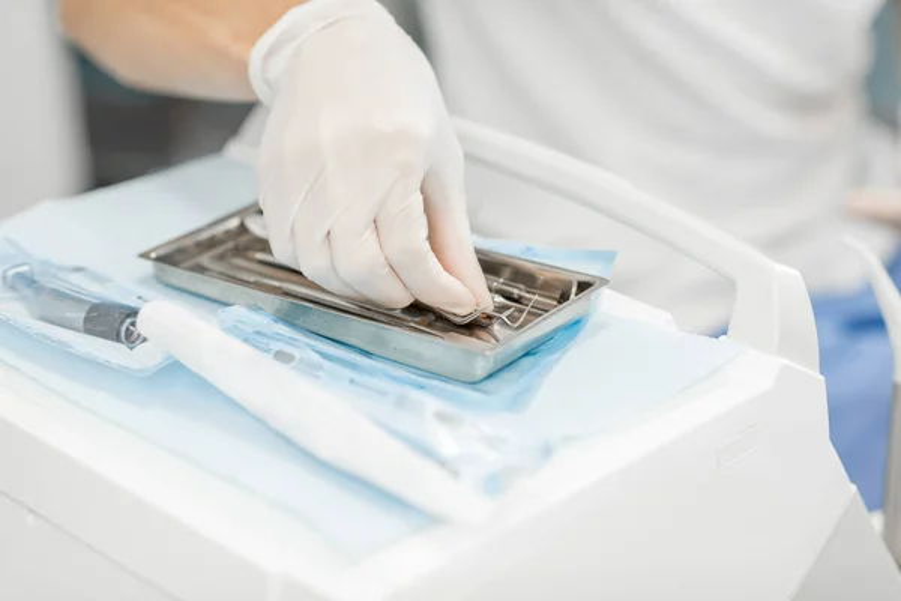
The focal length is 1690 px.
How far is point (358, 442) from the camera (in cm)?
59.9
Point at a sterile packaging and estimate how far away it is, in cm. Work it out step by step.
Pixel: (427, 395)
Opposite edges: (219, 323), (529, 398)
Size in the image = sqrt((529 - 219)^2 + (398 - 323)^2) = 319 px
Physical size ≈ 12.2 cm
Depth = focal length * physical size / size in the image = 1690 * 12.2 / 319 = 64.6 cm
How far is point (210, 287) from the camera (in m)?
0.732
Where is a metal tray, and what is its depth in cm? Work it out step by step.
Pixel: (380, 328)
Opposite edges: (141, 256), (583, 314)
Size in the image = sqrt((583 - 141)^2 + (314 - 256)^2) = 446 px
Physical size ≈ 18.8 cm
Depth = focal length * physical size / size in the image = 1690 * 18.8 / 446 = 71.2 cm
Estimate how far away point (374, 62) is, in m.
0.721
